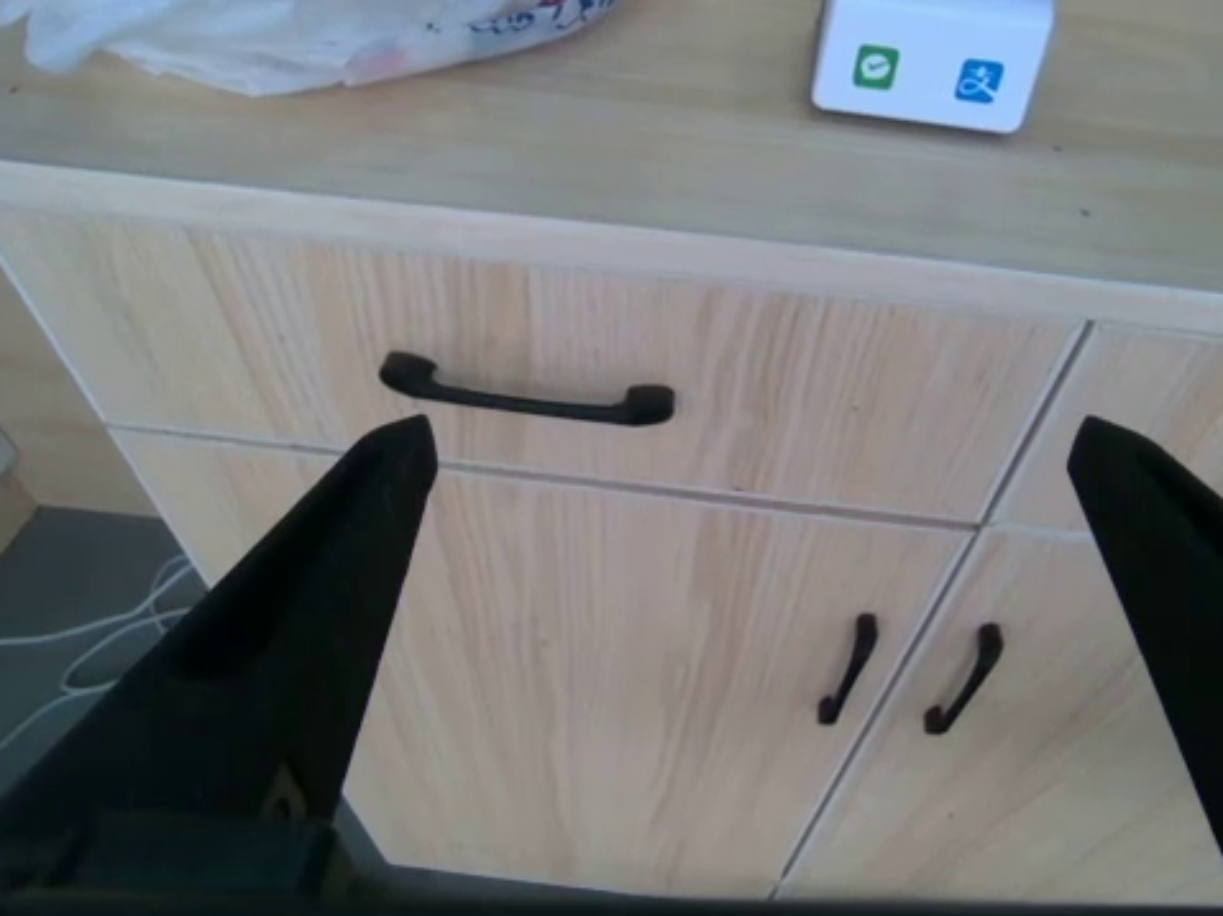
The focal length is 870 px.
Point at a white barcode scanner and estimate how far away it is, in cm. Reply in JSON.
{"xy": [935, 60], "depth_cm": 36.4}
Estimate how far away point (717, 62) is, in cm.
41.6
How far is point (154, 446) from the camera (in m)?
0.438
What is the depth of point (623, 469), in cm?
41.4
